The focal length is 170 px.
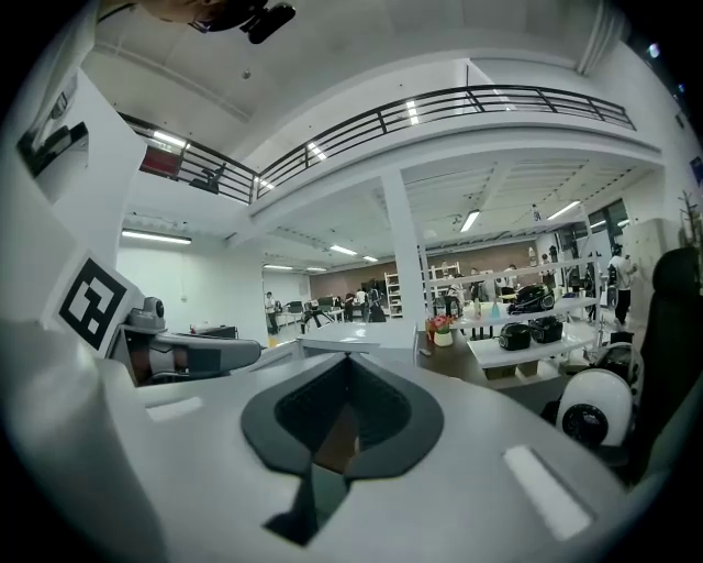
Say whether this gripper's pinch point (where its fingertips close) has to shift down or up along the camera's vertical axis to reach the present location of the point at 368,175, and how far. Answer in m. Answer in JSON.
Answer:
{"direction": "up", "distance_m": 1.156}

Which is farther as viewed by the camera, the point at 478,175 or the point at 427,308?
the point at 478,175

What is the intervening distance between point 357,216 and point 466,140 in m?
2.17

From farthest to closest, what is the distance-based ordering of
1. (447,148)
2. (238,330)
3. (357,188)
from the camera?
(238,330), (357,188), (447,148)

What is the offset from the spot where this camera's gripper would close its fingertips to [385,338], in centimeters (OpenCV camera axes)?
(11.9, 13.9, 41.4)

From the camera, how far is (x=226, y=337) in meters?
2.57

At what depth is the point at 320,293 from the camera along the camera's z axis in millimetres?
5702

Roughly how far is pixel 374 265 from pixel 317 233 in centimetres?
244.4

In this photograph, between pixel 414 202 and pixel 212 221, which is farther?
pixel 414 202

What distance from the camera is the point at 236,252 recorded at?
348.5 cm

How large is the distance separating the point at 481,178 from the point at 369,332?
2805 mm

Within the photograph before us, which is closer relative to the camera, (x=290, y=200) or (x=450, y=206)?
(x=290, y=200)

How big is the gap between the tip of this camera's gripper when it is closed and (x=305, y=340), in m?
0.55

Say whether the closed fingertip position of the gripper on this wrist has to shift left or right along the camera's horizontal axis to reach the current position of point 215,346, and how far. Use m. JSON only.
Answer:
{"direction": "left", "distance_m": 0.111}

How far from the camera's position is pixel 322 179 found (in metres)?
1.86

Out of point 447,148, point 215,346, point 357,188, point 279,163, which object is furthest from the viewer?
point 279,163

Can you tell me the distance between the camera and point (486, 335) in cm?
288.4

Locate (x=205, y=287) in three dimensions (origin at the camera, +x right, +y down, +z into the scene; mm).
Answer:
(-2898, 168, 2740)

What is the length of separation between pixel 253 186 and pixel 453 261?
5.83 meters

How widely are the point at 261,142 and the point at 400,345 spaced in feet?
15.61

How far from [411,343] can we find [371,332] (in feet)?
0.63

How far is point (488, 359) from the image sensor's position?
125.1 centimetres

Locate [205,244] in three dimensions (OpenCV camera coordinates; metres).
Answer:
(-2.998, -0.716, 2.798)

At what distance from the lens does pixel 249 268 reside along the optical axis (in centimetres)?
378.4

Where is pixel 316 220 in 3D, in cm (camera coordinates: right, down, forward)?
(-64.2, -112.0, 305.9)

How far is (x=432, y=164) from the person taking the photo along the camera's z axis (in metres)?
1.36

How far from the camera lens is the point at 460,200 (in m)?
2.57
